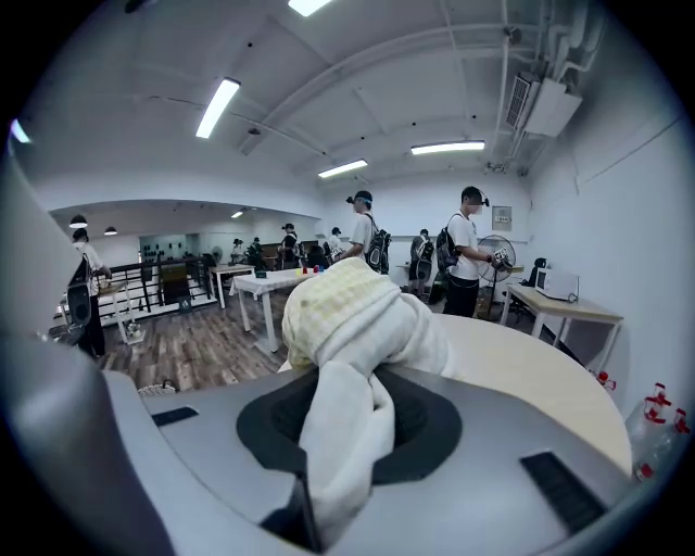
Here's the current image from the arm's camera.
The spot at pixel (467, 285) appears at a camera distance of 54.6 in.
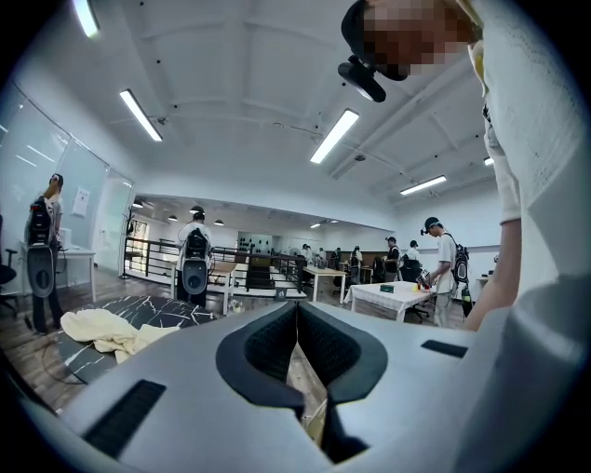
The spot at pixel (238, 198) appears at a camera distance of 137.9 in.
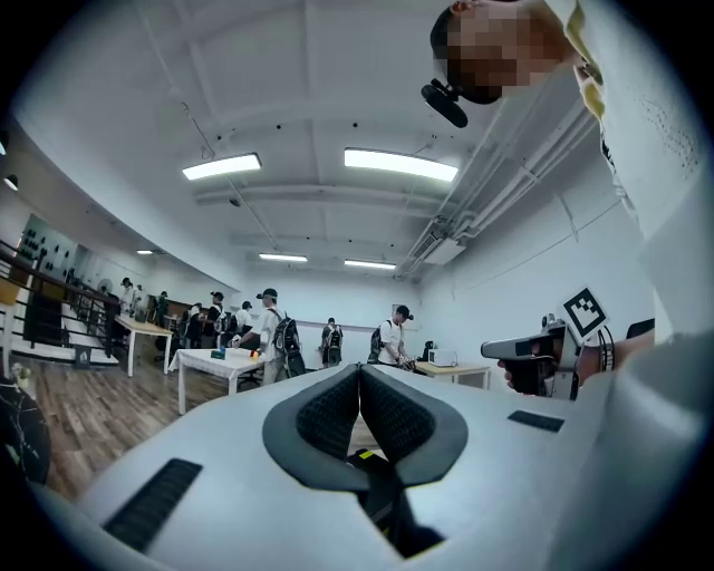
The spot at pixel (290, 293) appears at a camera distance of 225.3 in.
